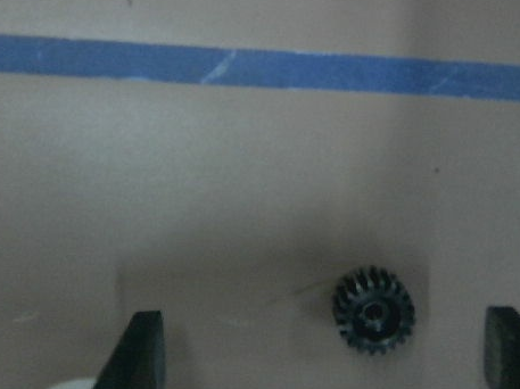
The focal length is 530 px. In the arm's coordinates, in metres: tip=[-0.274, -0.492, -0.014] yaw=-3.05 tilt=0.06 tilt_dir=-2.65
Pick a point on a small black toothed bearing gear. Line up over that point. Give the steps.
Small black toothed bearing gear: pixel (373, 312)
Where the gripper would land: (320, 319)
Error right in the picture ≈ 0.013 m
Error up in the picture ≈ 0.008 m
Picture right, in the arm's axes = (cos(yaw), sin(yaw)) = (cos(-3.05), sin(-3.05)) = (-0.996, -0.091)
Picture up, in the arm's axes = (-sin(yaw), cos(yaw)) = (0.091, -0.996)
Move = error right × picture right + error up × picture up = 0.013 × (-0.996, -0.091) + 0.008 × (0.091, -0.996) = (-0.012, -0.009) m
New position = tip + move = (-0.274, -0.492) + (-0.012, -0.009) = (-0.286, -0.501) m
Distance to move = √((-0.012)² + (-0.009)²) = 0.015 m
Already lined up (within 0.02 m)? 0.015 < 0.02, so yes
